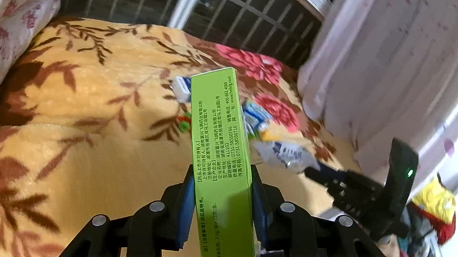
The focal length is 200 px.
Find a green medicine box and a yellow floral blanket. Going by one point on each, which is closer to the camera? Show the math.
Green medicine box: at (221, 156), depth ≈ 10.8 cm
Yellow floral blanket: at (82, 136), depth ≈ 21.6 cm
Depths: 10.8 < 21.6
Closer: green medicine box
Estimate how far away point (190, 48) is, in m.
0.641
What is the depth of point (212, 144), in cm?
11.2
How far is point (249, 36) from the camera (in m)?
0.925
